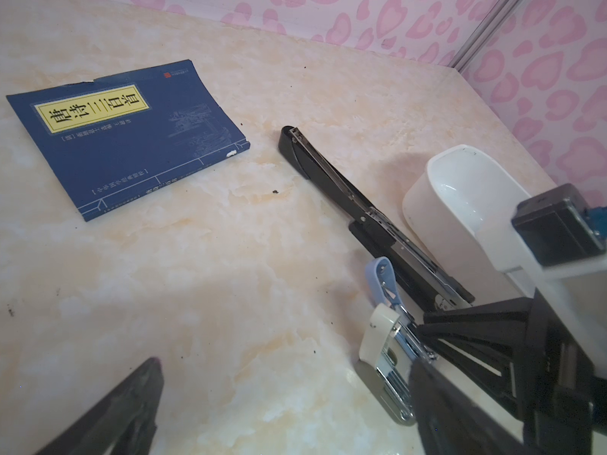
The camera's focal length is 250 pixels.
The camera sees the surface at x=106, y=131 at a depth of 9 inches.
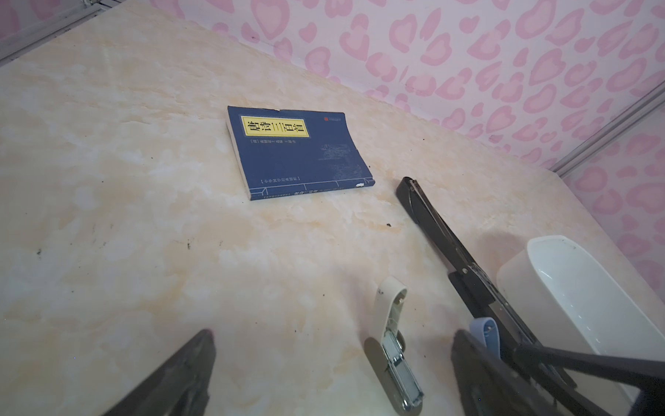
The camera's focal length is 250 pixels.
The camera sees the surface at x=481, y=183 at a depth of 20 inches.
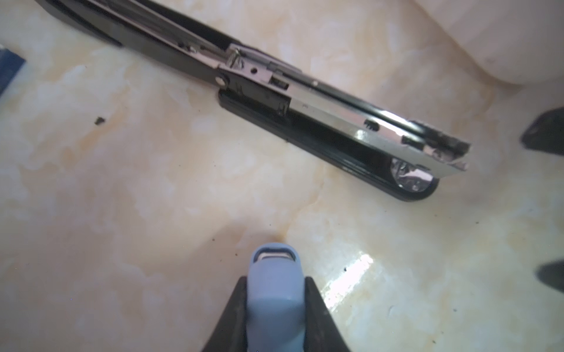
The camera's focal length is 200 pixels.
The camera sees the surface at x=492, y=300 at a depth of 5 inches.
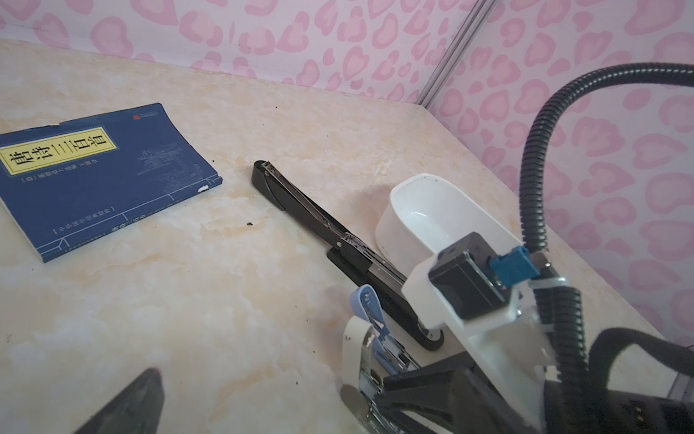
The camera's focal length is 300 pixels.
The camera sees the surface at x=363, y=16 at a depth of 26 inches.
